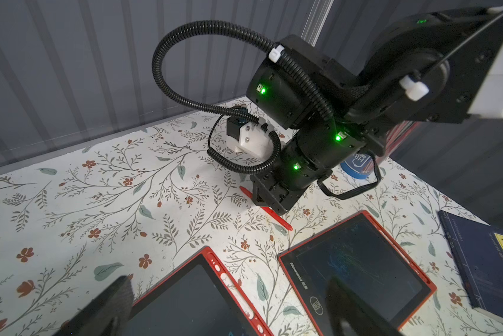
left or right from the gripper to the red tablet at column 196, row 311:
Left.
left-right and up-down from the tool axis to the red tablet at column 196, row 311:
Left: 37 millimeters / down: 160 millimeters.
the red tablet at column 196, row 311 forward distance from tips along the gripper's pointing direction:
80 millimeters.
